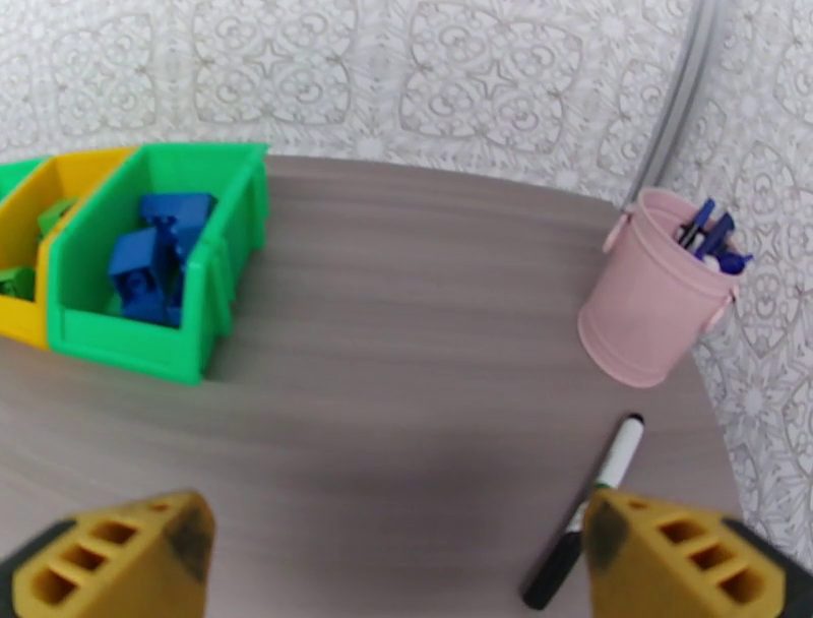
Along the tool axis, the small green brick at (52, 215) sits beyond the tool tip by 18.5 centimetres.
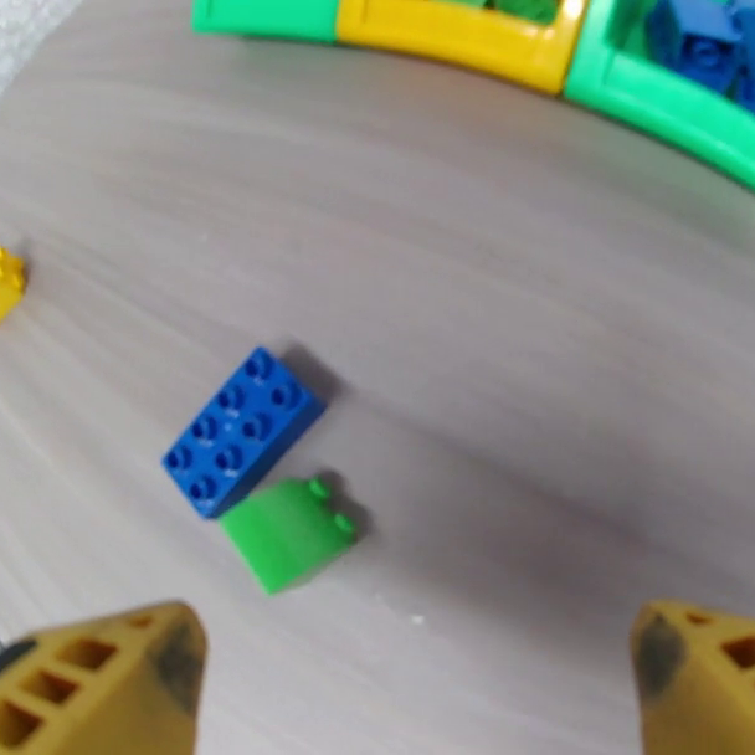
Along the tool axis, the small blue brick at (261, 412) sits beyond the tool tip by 10.1 centimetres.
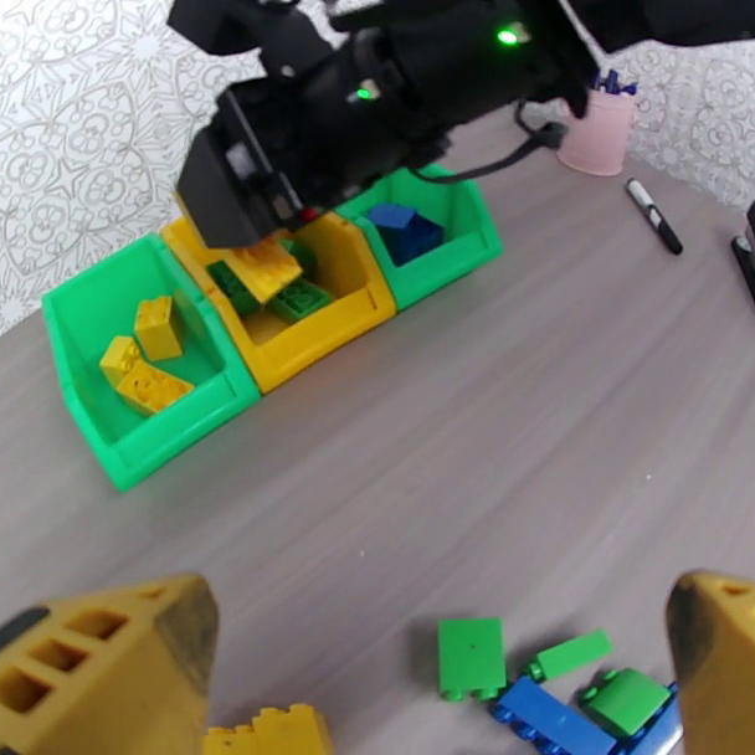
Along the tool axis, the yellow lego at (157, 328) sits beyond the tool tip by 27.8 centimetres.
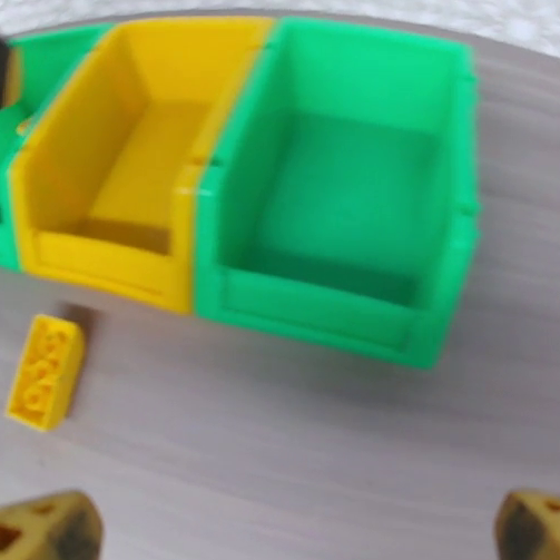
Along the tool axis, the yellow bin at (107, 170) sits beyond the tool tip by 24.9 centimetres.
